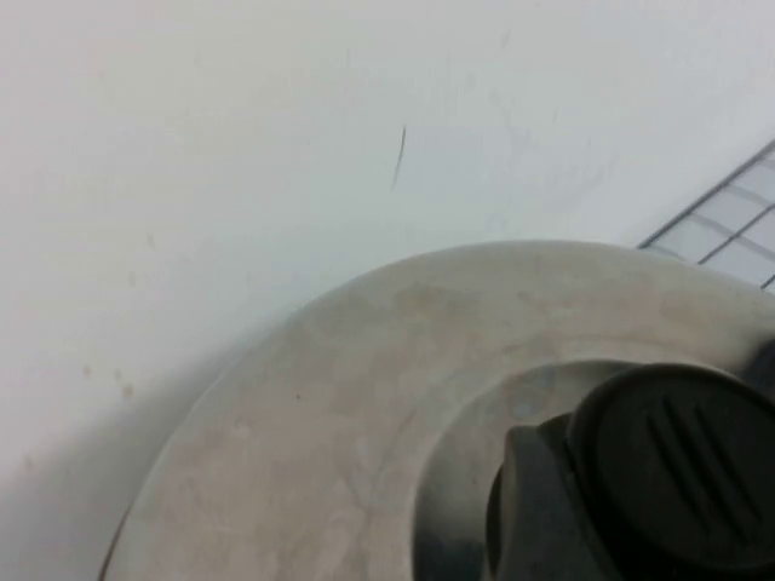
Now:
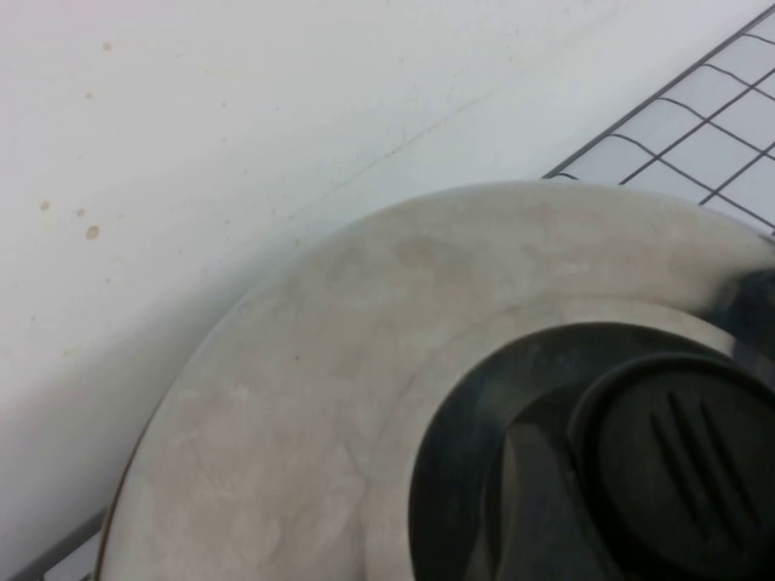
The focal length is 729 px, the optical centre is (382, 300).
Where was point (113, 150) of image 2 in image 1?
[159, 320]
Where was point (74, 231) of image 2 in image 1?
[120, 390]
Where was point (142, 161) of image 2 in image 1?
[183, 328]
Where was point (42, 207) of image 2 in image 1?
[95, 371]
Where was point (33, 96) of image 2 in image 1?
[95, 280]
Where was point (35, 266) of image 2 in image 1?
[83, 423]
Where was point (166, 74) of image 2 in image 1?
[208, 255]
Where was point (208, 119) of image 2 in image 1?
[242, 289]
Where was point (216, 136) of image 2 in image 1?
[248, 302]
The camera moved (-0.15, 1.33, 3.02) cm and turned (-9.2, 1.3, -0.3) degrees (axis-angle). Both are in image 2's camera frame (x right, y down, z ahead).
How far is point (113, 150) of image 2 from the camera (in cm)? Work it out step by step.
Same point in image 1: (159, 320)
Lens distortion: small
Corrected for the turn = (159, 320) rotated by (9.2, -1.3, 0.3) degrees = (139, 201)
Shift in y = 201 − 150 = 51 px
Pixels from centre = 201 − 300 = -99 px
Depth = (focal length × move down − pixels from centre × move ahead) / shift = (729 × 1.33 − (-99) × 3.02) / 51 = (969.57 − (-298.98)) / 51 = 1268.55 / 51 = 24.9 cm
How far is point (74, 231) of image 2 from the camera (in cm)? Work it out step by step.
Same point in image 1: (120, 390)
Lens distortion: small
Corrected for the turn = (120, 390) rotated by (9.2, -1.3, 0.3) degrees = (103, 271)
Shift in y = 271 − 231 = 40 px
Pixels from centre = 271 − 300 = -29 px
Depth = (focal length × move down − pixels from centre × move ahead) / shift = (729 × 1.33 − (-29) × 3.02) / 40 = (969.57 − (-87.58)) / 40 = 1057.15 / 40 = 26.4 cm
